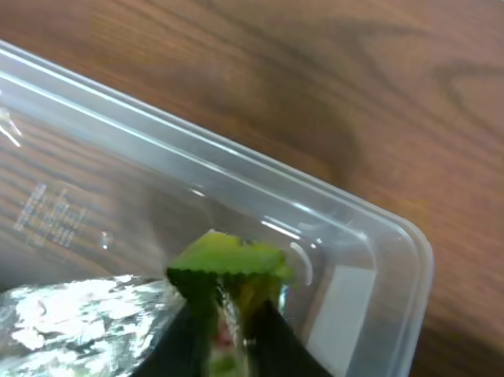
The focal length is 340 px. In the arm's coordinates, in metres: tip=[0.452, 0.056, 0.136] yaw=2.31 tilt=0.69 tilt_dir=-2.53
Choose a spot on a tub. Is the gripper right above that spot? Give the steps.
Tub: pixel (385, 240)
Going straight down, the gripper lands at: (205, 283)
Offset right in the image ≈ 0.083 m
Offset up in the image ≈ 0.024 m
Image right, in the arm's axes = (cos(yaw), sin(yaw)) = (cos(2.31), sin(2.31)) = (-0.674, 0.739)
Image up, in the arm's axes = (-sin(yaw), cos(yaw)) = (-0.739, -0.674)
Move = offset right · image right + offset up · image up = 0.083 · (-0.674, 0.739) + 0.024 · (-0.739, -0.674) = (-0.074, 0.045) m
New position = tip + move = (0.452, 0.056) + (-0.074, 0.045) = (0.378, 0.101) m
Distance to move = √((-0.074)² + 0.045²) = 0.087 m
Lined up (within 0.02 m)? 0.087 ≥ 0.02, so no
